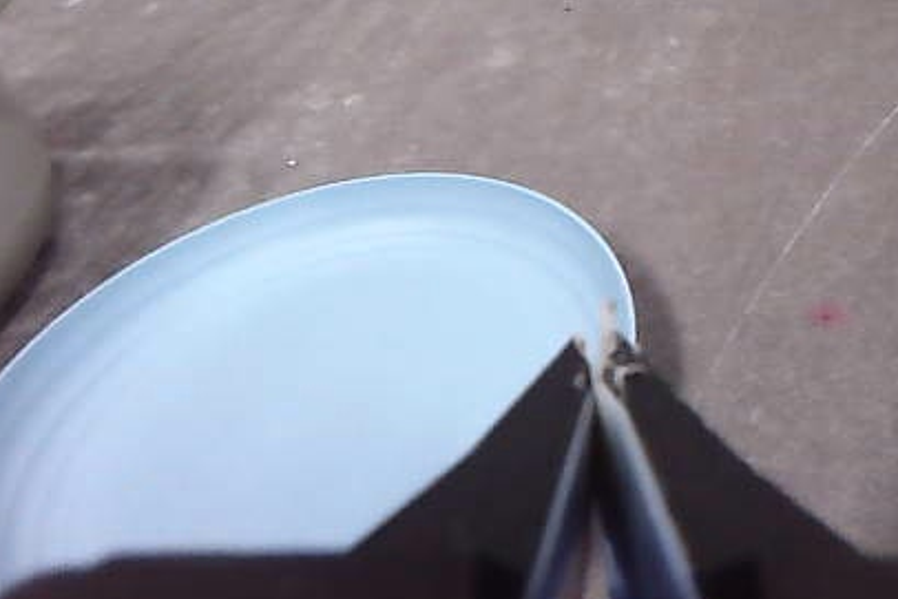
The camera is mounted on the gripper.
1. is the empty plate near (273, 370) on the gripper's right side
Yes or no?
no
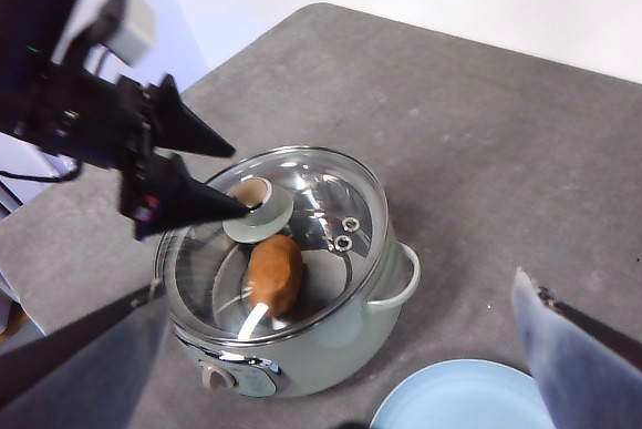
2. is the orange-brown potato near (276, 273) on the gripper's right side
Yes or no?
no
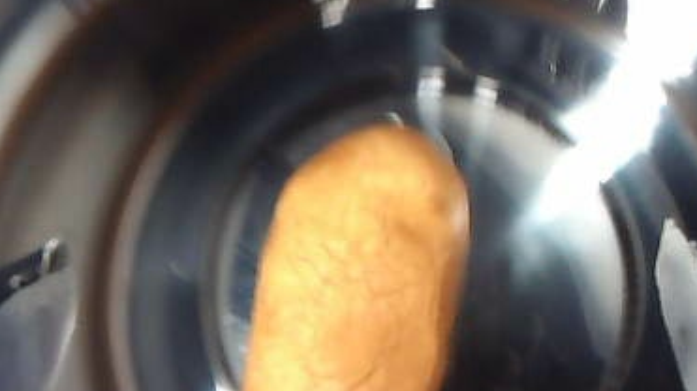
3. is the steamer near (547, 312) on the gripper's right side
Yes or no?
yes
